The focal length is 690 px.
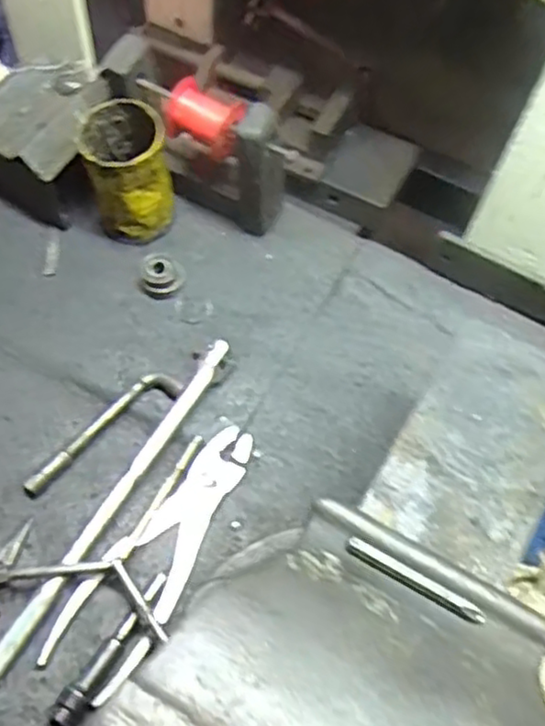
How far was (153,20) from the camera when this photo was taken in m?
1.263

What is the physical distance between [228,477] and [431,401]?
7.78 inches

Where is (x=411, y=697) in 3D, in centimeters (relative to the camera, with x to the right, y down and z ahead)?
(6.0, 14.5, 29.1)

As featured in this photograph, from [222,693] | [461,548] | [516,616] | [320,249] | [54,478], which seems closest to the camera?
[222,693]

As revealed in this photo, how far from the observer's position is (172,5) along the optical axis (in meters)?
1.212

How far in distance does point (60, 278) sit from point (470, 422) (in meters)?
0.423

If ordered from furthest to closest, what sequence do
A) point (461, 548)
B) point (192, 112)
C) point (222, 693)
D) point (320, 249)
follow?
point (320, 249) → point (192, 112) → point (461, 548) → point (222, 693)

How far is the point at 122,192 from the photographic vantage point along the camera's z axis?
639mm

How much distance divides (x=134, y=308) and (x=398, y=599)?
0.408 metres

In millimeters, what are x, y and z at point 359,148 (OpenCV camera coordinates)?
(119, -297, 1002)

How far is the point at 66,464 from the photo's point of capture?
23.02 inches

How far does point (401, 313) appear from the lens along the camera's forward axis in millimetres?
693

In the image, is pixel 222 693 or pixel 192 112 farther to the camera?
pixel 192 112

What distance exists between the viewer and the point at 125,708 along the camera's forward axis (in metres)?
0.257

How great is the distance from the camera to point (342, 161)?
981 millimetres

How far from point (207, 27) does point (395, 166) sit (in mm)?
490

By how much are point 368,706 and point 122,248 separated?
1.738 feet

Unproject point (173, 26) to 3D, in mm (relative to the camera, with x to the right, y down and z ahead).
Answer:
(-174, -582, 1249)

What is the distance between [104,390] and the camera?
0.628m

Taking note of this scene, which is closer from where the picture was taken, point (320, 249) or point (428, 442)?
point (428, 442)

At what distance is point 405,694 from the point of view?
0.956ft

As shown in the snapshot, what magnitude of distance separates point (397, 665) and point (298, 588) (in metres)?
0.056
